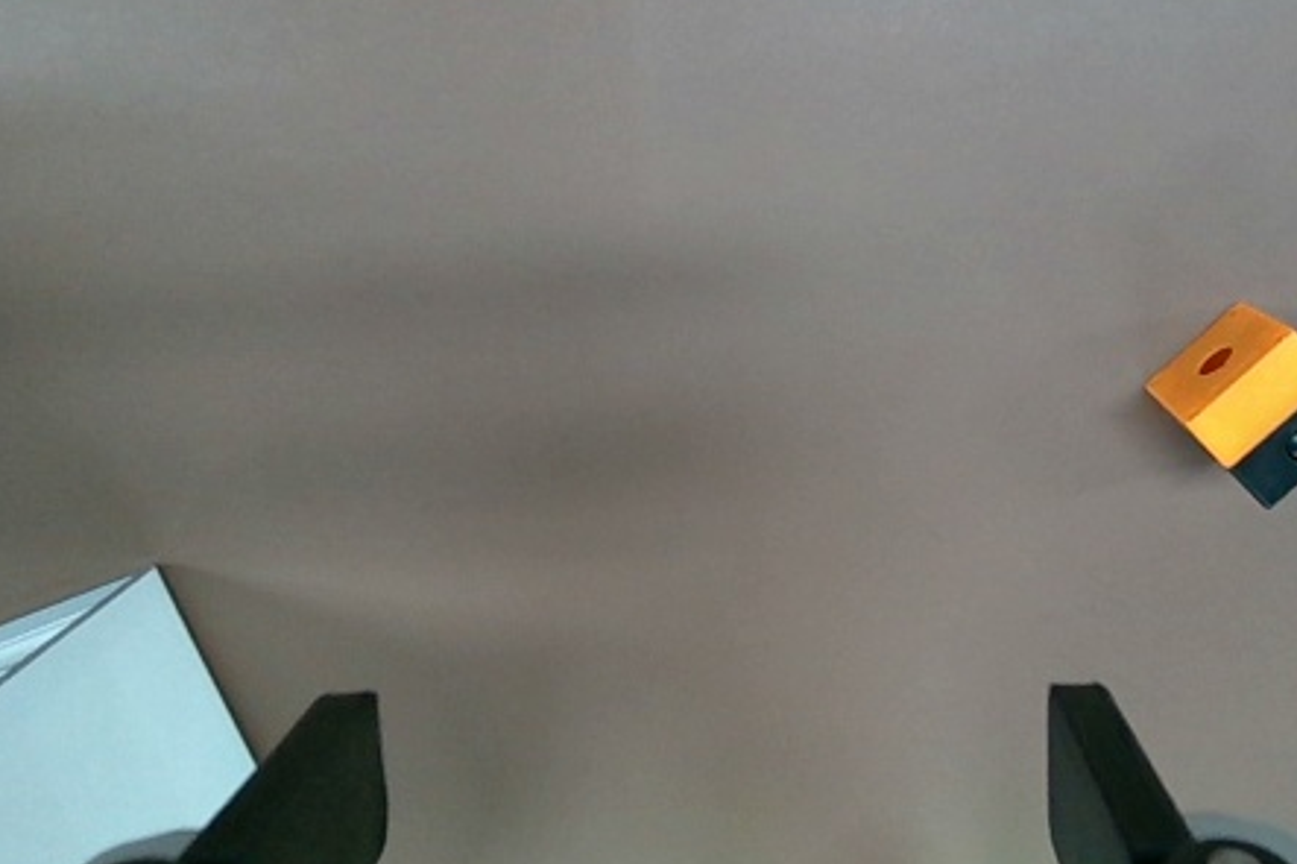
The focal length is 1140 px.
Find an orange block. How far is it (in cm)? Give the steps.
Position in the image: (1248, 370)
Edge pixels: (1186, 428), (1296, 331)
Size in the image = sqrt((1296 - 1186)**2 + (428 - 331)**2) = 147 px
Physical size ~ 7.2 cm
Distance = focal length * physical size / size in the image = 1140 * 7.2 / 147 = 55.8 cm
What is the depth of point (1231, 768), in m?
0.687
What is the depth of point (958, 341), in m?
0.636
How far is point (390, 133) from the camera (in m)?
0.617
